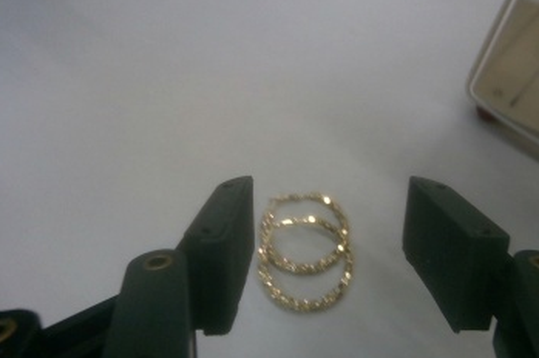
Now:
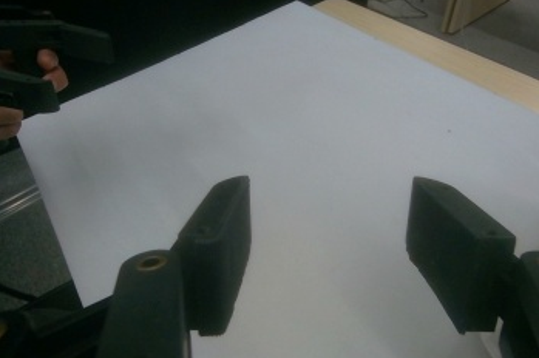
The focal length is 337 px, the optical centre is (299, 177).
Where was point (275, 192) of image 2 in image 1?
[193, 21]
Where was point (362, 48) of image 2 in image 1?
out of view
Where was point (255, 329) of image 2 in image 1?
[176, 163]
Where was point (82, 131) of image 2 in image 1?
out of view
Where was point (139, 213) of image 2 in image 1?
[5, 65]
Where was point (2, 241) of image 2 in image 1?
out of view
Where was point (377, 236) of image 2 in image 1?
[328, 48]
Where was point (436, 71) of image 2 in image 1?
out of view
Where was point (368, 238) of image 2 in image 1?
[317, 50]
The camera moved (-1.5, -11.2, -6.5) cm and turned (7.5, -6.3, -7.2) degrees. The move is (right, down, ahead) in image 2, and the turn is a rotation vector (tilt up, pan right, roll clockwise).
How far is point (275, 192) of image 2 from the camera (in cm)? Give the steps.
Same point in image 1: (193, 21)
Lens distortion: small
With the camera's turn undone = (193, 21) rotated by (-7.5, 6.3, 7.2) degrees = (253, 66)
Disparity in y = 66 − 192 = -126 px
Pixels from centre = 66 − 177 = -111 px
Depth = (focal length × move down − pixels from centre × move ahead) ÷ disparity = (337 × (-11.2) − (-111) × (-6.5)) ÷ (-126) = (-3774.4 − 721.5) ÷ (-126) = -4495.9 ÷ (-126) = 35.7 cm
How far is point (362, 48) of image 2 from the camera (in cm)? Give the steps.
Same point in image 1: out of view, so can't triangulate
Depth by eye ≈ 51.1 cm
